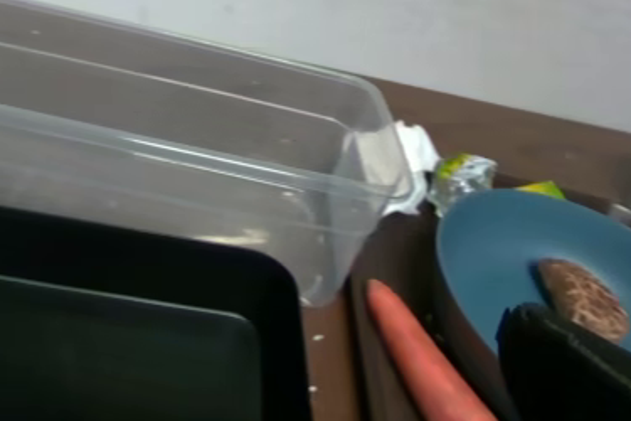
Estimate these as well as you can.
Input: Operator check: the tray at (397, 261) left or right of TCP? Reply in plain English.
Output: To bring the tool in line with the tray at (397, 261), nudge it right.
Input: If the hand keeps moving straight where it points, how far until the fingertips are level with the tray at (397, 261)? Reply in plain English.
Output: The remaining forward travel before the fingers are even with the tray at (397, 261) is 224 millimetres.
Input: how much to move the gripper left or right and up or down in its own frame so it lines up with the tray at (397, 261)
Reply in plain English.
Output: The alignment correction needed for the tray at (397, 261) in the tool frame is 103 millimetres right and 165 millimetres down.
